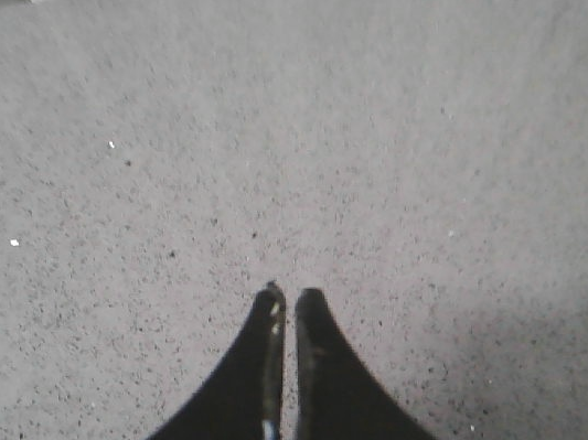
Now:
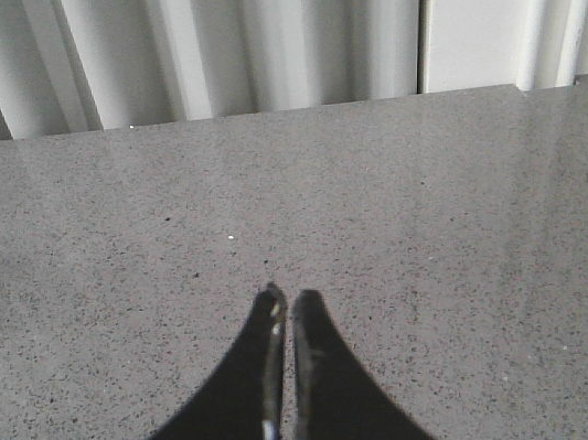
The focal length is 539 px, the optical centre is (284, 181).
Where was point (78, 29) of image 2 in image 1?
out of view
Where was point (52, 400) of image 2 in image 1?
[21, 436]
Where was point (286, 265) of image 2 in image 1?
[278, 241]
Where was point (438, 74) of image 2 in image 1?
out of view
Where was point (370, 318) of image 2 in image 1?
[380, 323]
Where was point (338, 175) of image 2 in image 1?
[337, 94]
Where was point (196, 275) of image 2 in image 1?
[172, 253]
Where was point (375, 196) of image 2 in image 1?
[384, 132]
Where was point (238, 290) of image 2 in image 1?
[224, 279]
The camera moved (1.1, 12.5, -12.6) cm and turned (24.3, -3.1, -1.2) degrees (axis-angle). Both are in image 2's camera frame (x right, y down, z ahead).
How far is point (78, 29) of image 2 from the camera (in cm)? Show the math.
In image 1: out of view, so can't triangulate
Depth ≈ 65.1 cm
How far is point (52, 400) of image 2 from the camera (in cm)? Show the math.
In image 1: (21, 436)
Lens distortion: small
With the camera's turn undone = (21, 436) rotated by (-24.3, 3.1, 1.2) degrees = (-45, 789)
Parallax in y = 789 - 400 = 389 px
Pixels from centre = 789 - 181 = 608 px
Depth = (focal length * move down - pixels from centre * move ahead) / parallax = (539 * 12.5 - 608 * (-12.6)) / 389 = (6737.5 - (-7660.8)) / 389 = 14398.3 / 389 = 37.0 cm
